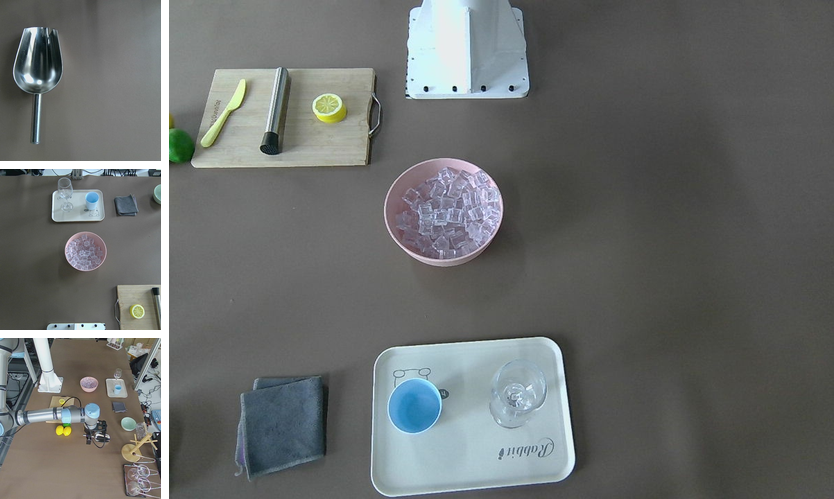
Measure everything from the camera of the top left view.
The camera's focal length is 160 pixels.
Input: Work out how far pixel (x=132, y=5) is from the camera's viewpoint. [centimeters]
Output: 34.2
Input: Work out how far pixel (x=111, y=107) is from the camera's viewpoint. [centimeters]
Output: 34.7
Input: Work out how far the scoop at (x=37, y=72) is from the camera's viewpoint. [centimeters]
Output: 31.6
